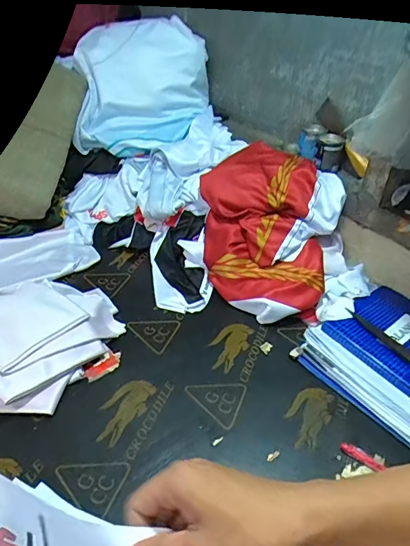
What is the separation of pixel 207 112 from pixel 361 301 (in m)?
0.538

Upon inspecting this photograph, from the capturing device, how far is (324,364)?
25.13 inches

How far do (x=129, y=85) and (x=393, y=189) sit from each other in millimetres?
585

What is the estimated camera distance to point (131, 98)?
0.914m

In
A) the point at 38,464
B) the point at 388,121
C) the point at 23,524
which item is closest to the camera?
the point at 23,524

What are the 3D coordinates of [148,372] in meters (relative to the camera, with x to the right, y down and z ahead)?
(-0.087, 0.152, 0.632)

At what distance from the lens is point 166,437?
1.806 feet

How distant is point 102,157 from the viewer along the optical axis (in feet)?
3.068

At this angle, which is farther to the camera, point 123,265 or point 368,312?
point 123,265

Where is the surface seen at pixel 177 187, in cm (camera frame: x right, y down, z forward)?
(-5.6, -17.3, 83.7)

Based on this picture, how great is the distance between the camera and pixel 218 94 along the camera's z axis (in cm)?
96.2

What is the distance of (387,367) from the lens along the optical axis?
0.623 m

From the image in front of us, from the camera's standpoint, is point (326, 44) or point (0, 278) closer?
point (326, 44)

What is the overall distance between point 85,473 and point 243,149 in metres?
0.669

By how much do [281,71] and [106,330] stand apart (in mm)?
586

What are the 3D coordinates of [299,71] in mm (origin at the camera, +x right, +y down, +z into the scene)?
(176, -375, 772)

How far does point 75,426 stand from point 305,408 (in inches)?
12.53

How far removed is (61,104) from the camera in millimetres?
873

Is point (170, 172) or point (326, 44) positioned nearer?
point (326, 44)

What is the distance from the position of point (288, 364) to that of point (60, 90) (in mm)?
731

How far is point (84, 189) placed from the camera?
3.046ft

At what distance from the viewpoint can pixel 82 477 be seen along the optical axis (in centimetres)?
50.5

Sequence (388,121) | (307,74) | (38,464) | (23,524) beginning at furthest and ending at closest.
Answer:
(307,74) > (388,121) > (38,464) > (23,524)
